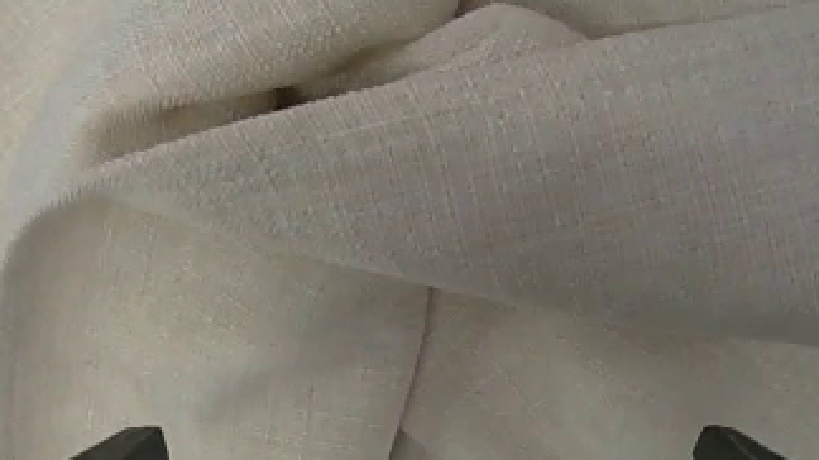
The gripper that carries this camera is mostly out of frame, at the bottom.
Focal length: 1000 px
Question: How much left-right adjustment before the fingers are lined up with the beige napkin at <236, 54>?
Options: 1.3 inches right | 1.3 inches left
Answer: 1.3 inches left

Question: Please estimate how far the beige napkin at <236, 54> lies ahead of the gripper tips along its pointing axis.
Options: 10.1 inches | 2.4 inches | 6.3 inches | 3.9 inches
Answer: 2.4 inches

